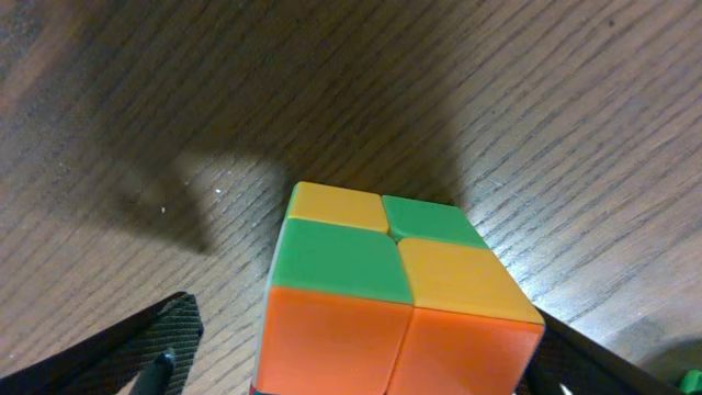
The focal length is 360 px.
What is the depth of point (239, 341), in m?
0.125
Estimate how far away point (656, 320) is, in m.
0.126
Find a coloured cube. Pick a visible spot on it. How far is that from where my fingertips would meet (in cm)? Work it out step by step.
Where the fingertips would meet: pixel (347, 326), depth ≈ 9.5 cm
Coloured cube: pixel (406, 317), depth ≈ 5.9 cm
Forward = object depth − fingertip depth = 5.9 − 9.5 = -3.6 cm
Right of the fingertips ≈ 1.0 cm
Down from the fingertips ≈ -1.5 cm
Straight-line distance = √(forward² + right² + down²) = √((-3.6)² + 1.0² + (-1.5)²) = 4.0 cm
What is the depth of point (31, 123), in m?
0.096
